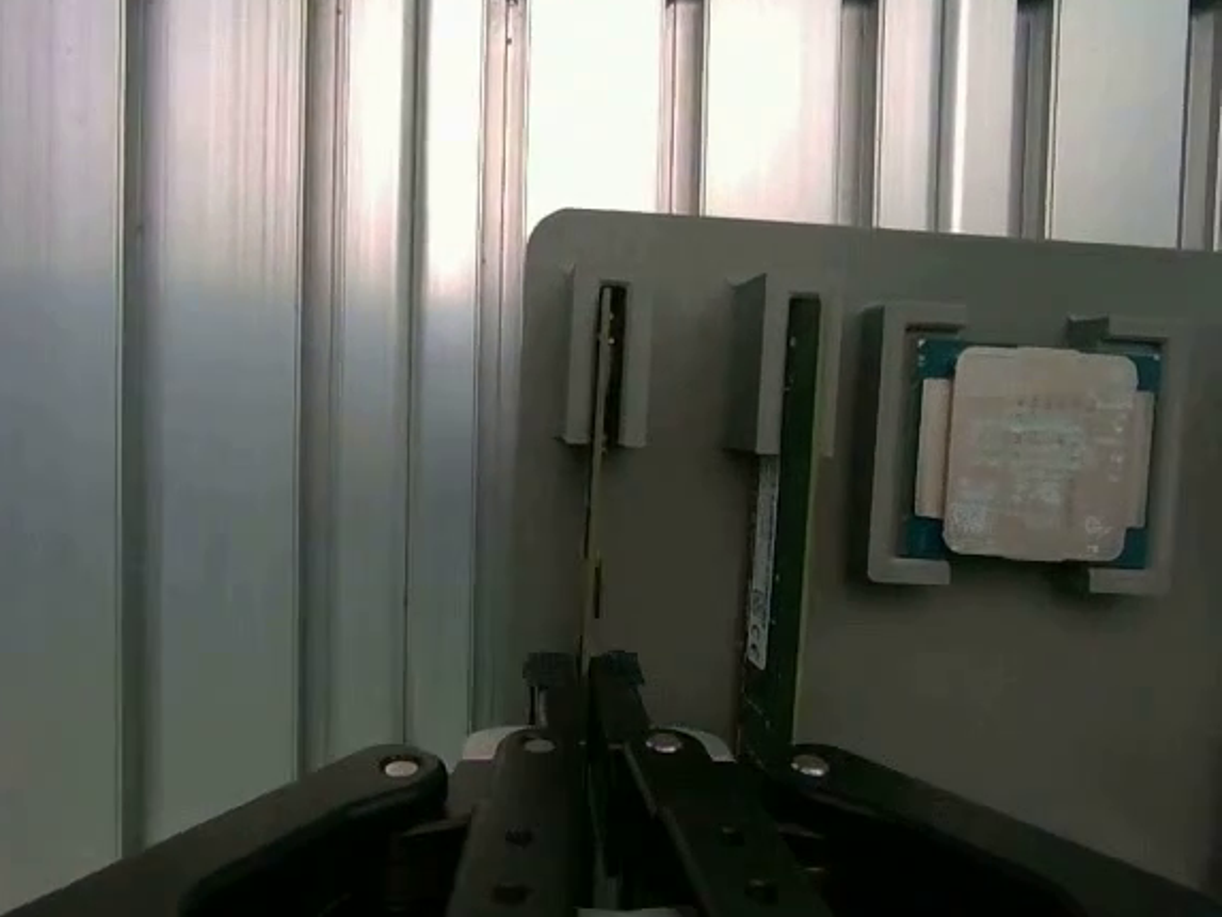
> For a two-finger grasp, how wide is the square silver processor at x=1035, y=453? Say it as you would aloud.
four centimetres
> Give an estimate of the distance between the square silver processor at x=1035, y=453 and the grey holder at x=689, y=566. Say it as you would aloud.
seven centimetres
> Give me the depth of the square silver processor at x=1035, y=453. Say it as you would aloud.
seventeen centimetres
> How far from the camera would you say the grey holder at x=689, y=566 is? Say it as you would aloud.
eighteen centimetres
